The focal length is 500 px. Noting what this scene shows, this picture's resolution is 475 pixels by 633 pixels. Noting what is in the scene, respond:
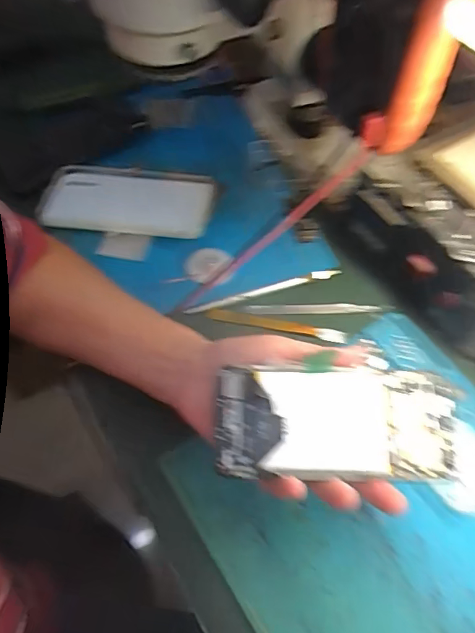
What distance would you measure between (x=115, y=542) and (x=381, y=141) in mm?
562

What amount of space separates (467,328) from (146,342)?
26.3 cm

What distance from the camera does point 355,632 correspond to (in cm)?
31.7

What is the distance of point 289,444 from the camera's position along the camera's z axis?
315 mm

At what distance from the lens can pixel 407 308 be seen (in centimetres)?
45.3

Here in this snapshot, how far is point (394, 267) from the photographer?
44.3 cm

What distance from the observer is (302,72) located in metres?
0.46

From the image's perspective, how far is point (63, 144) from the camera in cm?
58.8

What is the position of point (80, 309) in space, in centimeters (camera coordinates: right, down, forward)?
(-11.9, -0.5, 37.7)

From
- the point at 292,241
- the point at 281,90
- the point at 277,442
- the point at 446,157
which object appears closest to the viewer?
the point at 277,442

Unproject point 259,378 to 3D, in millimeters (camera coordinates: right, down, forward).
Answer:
(15, 41, 329)

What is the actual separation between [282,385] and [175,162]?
1.177ft

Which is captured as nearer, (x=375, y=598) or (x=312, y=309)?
(x=375, y=598)

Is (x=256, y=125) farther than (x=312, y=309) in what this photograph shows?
Yes

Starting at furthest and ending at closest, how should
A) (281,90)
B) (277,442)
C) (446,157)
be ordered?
1. (281,90)
2. (446,157)
3. (277,442)

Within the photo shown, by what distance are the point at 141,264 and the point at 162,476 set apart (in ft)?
0.67

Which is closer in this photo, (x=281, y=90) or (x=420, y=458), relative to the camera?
(x=420, y=458)

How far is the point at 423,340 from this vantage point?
0.43 m

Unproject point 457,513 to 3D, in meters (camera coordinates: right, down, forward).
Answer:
(0.157, 0.141, 0.355)

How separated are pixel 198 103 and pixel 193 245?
23.7cm

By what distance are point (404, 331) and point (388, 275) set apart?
0.05m

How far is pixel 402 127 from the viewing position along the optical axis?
0.35 m

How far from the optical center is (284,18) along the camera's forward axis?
43.5 cm
